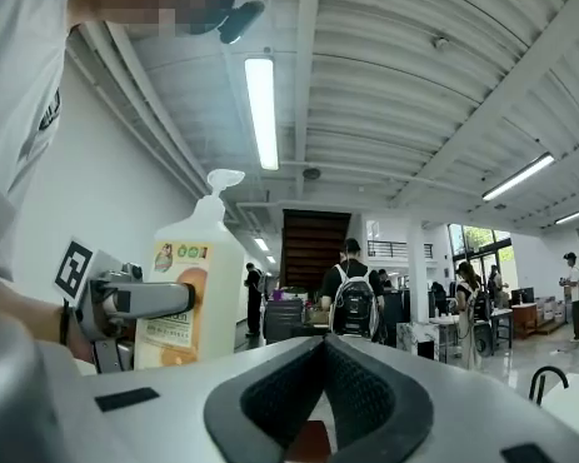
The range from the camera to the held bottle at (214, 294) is 7.2 inches.
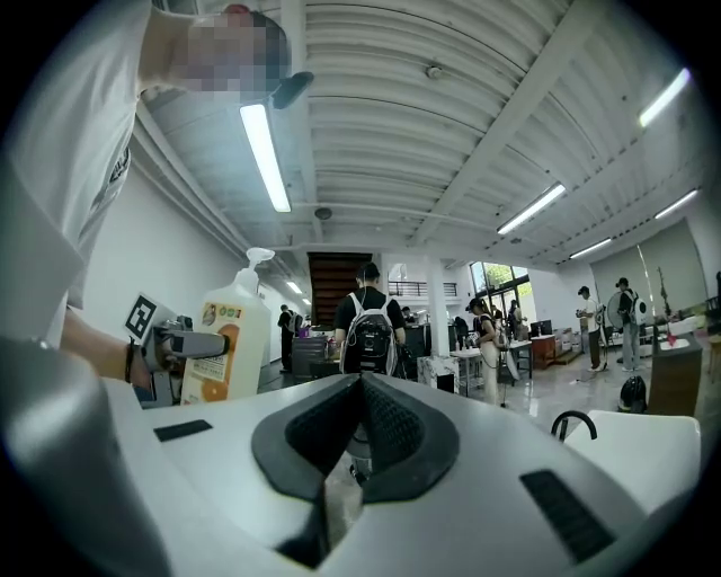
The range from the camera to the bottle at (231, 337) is 7.3 inches.
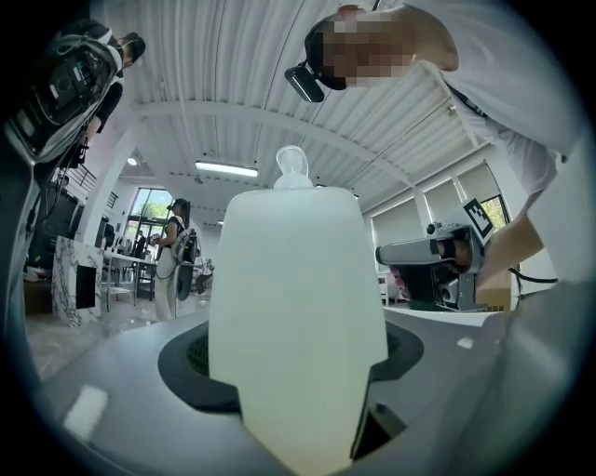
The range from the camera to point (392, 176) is 111.5 inches.
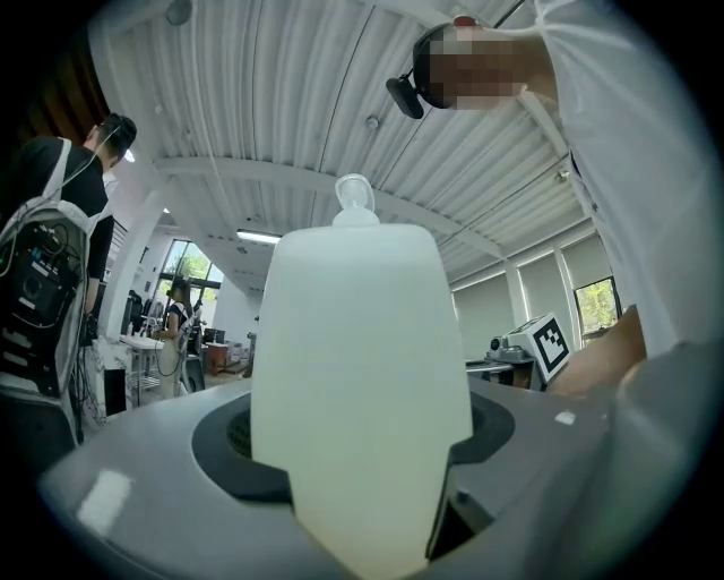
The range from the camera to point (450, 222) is 90.3 inches.
